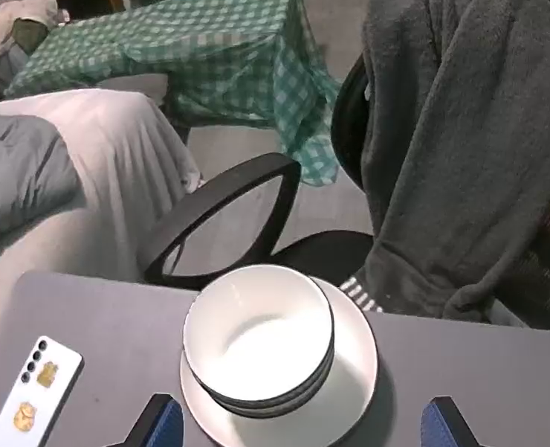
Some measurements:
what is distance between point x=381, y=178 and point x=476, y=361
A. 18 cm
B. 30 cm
B. 30 cm
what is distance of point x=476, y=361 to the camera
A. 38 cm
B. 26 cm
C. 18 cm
A. 38 cm
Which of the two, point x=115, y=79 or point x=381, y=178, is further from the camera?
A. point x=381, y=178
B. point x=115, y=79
B. point x=115, y=79
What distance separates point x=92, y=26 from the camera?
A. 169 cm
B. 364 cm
A. 169 cm
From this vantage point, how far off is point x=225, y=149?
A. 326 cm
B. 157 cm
B. 157 cm
